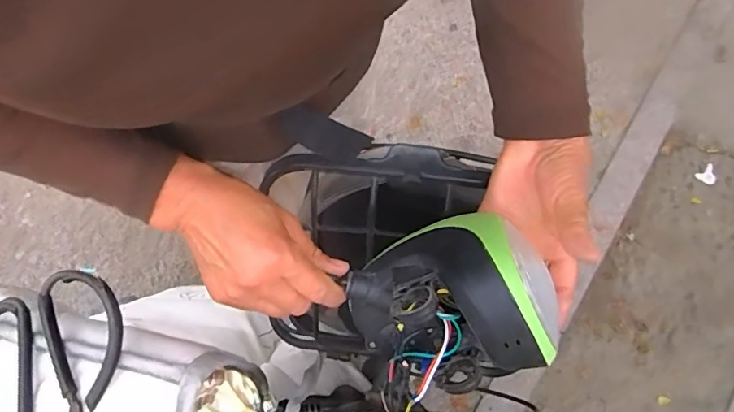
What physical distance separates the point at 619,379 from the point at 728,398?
240mm

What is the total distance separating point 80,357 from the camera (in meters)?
0.350

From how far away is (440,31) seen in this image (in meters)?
1.467

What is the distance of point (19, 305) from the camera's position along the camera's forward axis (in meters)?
0.361

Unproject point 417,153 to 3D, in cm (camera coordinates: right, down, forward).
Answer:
(4.7, -4.8, 46.8)

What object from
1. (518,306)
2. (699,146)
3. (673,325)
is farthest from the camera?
(699,146)

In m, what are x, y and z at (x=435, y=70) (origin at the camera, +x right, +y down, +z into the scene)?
(0.195, -0.388, 1.442)

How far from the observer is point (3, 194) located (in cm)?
134.3

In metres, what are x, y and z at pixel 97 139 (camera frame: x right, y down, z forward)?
(-0.179, -0.044, 0.340)

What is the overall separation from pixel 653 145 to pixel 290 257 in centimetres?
142.2

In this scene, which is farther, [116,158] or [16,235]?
[16,235]

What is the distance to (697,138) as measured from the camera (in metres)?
1.427

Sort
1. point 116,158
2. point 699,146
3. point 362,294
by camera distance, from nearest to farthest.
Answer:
1. point 116,158
2. point 362,294
3. point 699,146

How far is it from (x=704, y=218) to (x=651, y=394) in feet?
1.589

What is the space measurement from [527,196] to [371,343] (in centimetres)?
17.1

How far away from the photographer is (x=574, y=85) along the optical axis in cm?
37.0

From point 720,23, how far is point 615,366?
112.3 cm

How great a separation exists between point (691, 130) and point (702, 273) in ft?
1.412

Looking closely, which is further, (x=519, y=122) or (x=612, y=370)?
(x=612, y=370)

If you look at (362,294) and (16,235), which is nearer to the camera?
(362,294)

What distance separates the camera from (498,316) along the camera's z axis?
0.316m

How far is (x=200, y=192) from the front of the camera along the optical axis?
35.9 centimetres

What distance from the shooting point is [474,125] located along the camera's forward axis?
1.396 metres
